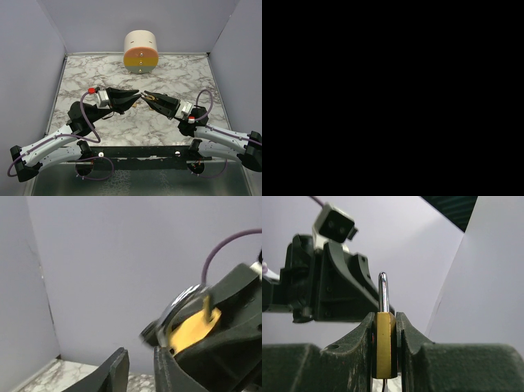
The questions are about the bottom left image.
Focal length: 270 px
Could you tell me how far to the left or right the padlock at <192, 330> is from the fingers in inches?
Probably 1.2 inches to the right.
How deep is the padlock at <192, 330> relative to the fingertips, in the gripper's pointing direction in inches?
0.7 inches forward.
